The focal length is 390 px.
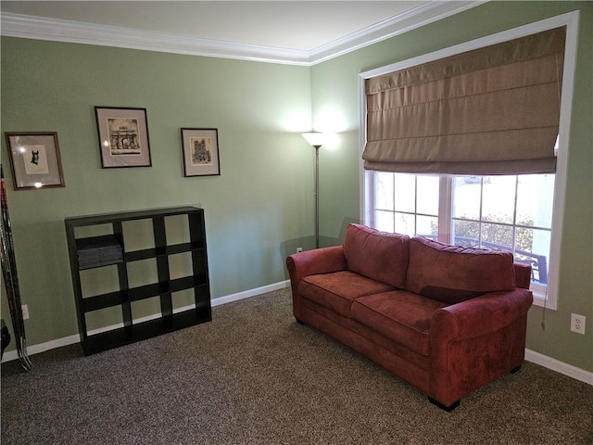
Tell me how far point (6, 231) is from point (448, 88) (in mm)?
3476

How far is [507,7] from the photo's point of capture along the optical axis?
99.7 inches

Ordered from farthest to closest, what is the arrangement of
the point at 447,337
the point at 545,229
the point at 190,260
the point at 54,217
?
the point at 190,260, the point at 54,217, the point at 545,229, the point at 447,337

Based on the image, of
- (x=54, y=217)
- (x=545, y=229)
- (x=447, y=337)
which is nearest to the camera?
(x=447, y=337)

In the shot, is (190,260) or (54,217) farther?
(190,260)

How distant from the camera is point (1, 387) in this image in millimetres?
2682

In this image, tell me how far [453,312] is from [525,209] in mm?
1110

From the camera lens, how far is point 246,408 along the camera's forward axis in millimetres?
2346

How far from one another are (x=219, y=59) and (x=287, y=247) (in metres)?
2.09

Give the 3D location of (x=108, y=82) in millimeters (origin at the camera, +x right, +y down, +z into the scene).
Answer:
(-1562, -1169, 3223)

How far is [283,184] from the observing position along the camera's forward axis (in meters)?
4.29

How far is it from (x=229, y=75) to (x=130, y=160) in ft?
4.17

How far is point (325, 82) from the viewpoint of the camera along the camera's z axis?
4.13m

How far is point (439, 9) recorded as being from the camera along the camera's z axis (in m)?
2.89

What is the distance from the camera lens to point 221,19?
3049mm

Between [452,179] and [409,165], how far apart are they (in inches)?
15.3

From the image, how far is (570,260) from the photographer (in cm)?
245

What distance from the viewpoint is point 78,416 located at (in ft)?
7.64

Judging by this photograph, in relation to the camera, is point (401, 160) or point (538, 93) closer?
point (538, 93)

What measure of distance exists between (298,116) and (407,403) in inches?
121

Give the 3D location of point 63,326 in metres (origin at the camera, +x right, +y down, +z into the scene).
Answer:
(-1.97, 0.88, 3.27)

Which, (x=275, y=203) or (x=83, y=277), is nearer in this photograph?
(x=83, y=277)

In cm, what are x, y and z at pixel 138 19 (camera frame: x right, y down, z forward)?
(-122, -156, 299)
